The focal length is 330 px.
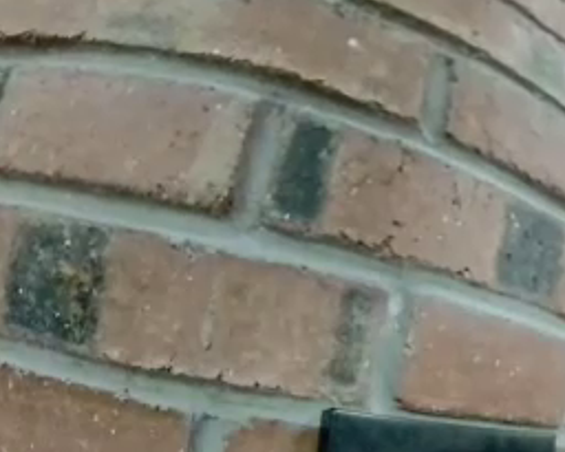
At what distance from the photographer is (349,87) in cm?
13.8

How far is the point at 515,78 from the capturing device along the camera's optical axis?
0.499 ft

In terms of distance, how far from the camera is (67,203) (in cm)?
11.8

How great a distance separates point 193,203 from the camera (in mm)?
122

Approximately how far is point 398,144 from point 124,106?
10.6 cm

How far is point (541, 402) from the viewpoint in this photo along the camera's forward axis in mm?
115

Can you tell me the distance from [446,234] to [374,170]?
0.039 m

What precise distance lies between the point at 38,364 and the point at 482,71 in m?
0.227

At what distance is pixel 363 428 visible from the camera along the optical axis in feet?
0.314

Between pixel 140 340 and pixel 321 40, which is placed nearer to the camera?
pixel 140 340

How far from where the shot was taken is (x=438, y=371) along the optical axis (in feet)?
0.375

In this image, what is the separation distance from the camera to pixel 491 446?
3.69 inches

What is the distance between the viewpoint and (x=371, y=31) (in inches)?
5.76

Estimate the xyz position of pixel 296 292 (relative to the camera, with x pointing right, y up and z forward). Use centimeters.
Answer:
(0.5, -2.3, 11.7)

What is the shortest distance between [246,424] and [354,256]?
0.242ft

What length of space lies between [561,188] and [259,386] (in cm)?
17.5

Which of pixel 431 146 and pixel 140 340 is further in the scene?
pixel 431 146

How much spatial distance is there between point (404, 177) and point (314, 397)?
93mm

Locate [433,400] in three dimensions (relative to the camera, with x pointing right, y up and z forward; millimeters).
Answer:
(61, -68, 111)

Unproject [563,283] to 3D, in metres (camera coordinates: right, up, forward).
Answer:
(0.139, -0.020, 0.130)
